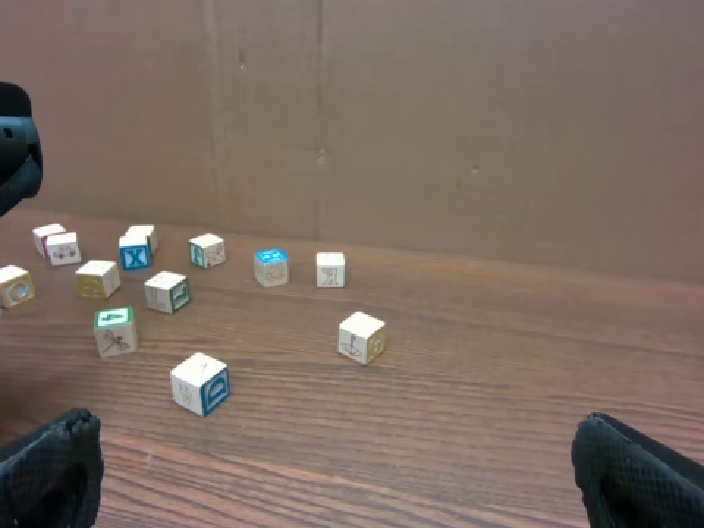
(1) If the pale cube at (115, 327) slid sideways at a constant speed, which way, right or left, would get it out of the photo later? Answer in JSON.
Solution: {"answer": "right"}
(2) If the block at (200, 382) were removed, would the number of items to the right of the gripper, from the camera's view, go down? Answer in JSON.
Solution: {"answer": "no"}
